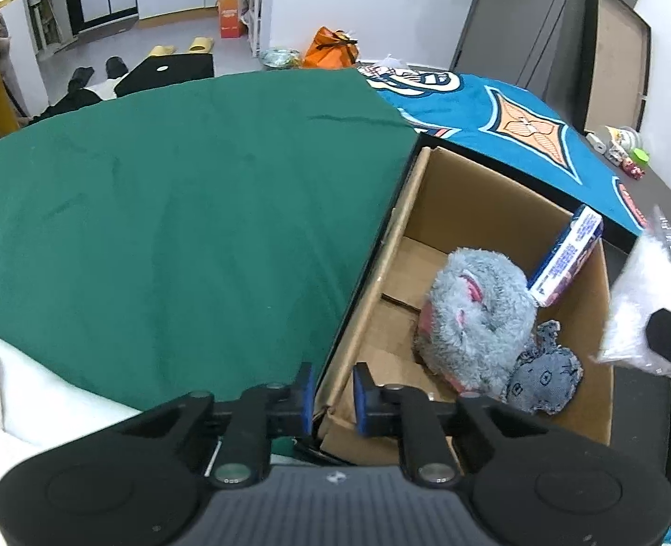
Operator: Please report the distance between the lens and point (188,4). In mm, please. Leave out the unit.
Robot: 1679
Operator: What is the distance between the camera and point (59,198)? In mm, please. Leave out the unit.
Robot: 291
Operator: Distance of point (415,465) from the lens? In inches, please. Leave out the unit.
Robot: 2.3
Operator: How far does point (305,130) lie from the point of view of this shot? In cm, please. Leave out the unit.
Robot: 38.1
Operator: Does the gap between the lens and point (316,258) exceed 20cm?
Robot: Yep
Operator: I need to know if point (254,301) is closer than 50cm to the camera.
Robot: Yep
